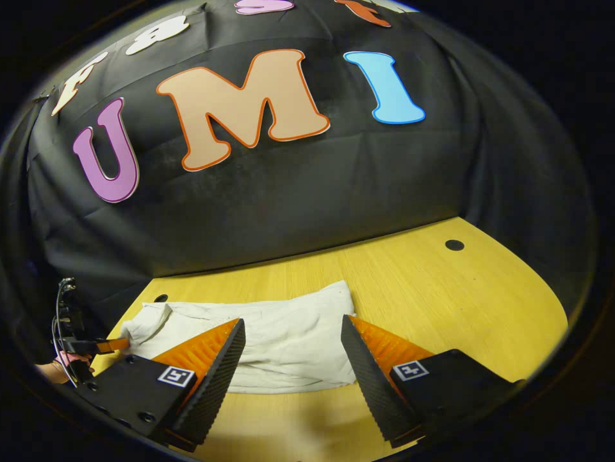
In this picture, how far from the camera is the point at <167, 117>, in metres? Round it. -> 0.34 metres from the camera.
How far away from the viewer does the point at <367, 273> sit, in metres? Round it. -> 0.48 metres or so.
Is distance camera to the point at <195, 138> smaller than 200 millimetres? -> nope
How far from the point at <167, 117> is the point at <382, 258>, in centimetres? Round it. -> I'd say 69 centimetres.
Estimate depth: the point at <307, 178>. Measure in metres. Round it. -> 0.49 metres, roughly.
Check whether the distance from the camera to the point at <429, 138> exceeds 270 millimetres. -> yep
